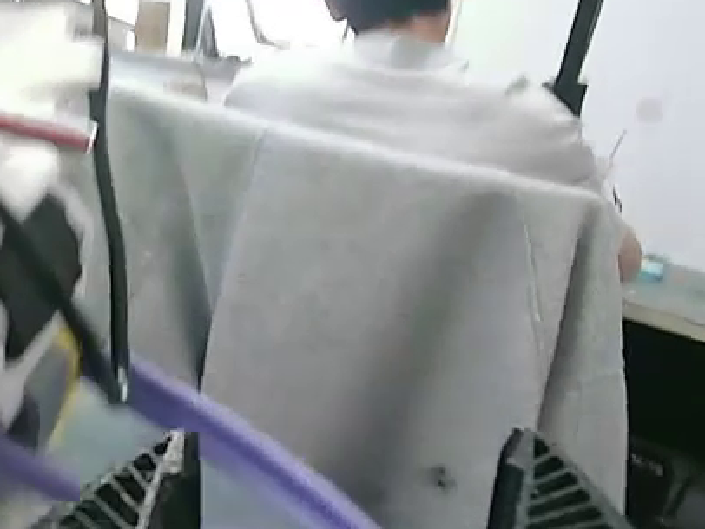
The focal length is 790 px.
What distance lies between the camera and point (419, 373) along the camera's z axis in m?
0.584

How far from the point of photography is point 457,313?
0.569m

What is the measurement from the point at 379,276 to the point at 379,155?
0.086 m

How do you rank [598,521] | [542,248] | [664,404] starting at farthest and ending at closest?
[664,404] → [542,248] → [598,521]

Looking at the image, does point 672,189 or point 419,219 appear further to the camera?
point 672,189

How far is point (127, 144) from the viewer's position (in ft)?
2.081

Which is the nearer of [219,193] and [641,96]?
[219,193]

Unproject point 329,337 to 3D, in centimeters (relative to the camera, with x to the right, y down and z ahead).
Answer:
(-1.7, 5.5, 59.1)

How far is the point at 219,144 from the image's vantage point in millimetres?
608

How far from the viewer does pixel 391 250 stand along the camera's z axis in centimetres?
57.1

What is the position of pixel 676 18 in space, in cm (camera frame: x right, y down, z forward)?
(64.1, -49.0, 170.2)

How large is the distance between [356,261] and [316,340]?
0.226ft

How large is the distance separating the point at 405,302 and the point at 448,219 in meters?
0.067

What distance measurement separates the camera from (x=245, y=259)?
0.597m

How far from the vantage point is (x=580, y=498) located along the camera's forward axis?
4.17 inches

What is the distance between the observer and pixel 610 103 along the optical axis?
177.6 cm

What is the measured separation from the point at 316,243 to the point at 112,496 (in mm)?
482
